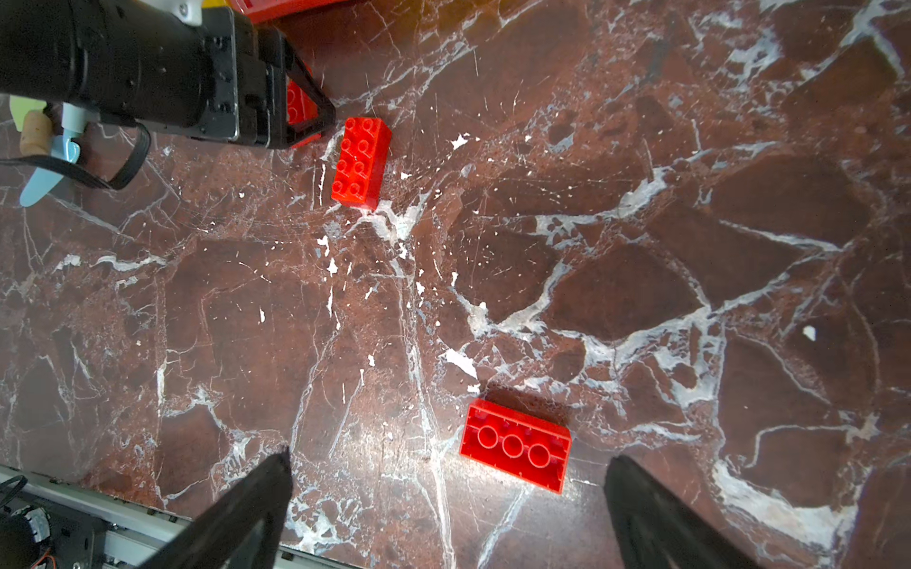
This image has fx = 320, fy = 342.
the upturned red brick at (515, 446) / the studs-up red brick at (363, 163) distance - 0.217 metres
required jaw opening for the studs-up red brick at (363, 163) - 0.036 metres
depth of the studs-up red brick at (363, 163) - 0.247 metres
